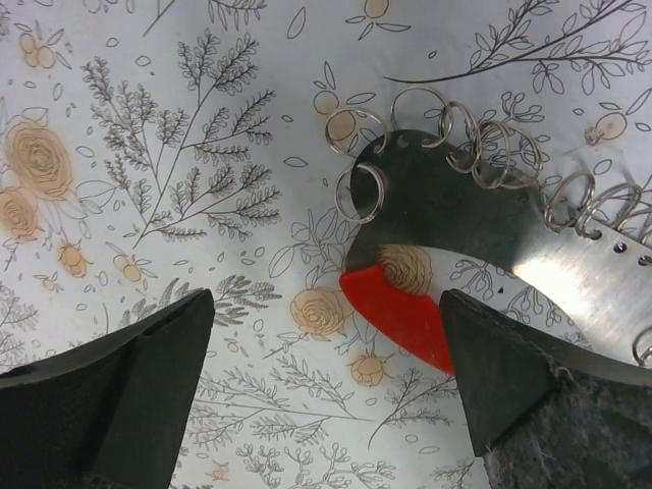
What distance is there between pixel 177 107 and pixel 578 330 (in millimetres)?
193

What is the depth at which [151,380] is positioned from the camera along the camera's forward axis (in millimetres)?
99

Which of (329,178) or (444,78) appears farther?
(329,178)

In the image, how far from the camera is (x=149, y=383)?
0.10 m

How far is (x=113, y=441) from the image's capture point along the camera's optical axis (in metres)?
0.08

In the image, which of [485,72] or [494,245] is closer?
[485,72]

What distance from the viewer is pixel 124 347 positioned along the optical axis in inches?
3.55

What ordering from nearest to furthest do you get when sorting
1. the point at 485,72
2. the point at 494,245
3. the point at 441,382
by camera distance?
the point at 485,72 < the point at 494,245 < the point at 441,382

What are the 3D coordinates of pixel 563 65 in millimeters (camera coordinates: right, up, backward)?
(77, 60, -130)

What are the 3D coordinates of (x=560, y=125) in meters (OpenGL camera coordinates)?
(0.080, 0.043, -0.137)

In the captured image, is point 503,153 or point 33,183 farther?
point 33,183

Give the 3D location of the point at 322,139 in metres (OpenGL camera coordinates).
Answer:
(-0.003, 0.044, -0.159)

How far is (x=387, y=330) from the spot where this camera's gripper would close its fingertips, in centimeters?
4.5

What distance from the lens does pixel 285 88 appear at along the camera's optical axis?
15.5 centimetres

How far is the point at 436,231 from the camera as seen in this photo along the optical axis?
6.38 inches

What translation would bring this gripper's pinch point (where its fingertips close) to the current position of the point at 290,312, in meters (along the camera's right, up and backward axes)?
(-0.018, -0.013, -0.048)

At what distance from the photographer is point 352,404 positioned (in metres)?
0.21

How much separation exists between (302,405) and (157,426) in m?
0.13

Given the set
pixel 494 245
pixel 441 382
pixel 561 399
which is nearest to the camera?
pixel 561 399

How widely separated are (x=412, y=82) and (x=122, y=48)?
0.396 ft

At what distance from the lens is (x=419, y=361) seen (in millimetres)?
190

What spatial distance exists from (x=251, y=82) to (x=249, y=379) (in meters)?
0.15

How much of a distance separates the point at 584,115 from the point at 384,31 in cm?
7.4

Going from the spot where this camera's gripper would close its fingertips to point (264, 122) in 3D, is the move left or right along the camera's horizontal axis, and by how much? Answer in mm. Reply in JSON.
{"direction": "left", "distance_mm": 26}

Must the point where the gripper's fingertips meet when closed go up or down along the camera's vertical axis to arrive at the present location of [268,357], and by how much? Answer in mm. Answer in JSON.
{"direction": "down", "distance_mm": 39}

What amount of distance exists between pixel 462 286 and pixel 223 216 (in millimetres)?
111

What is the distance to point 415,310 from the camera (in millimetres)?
175
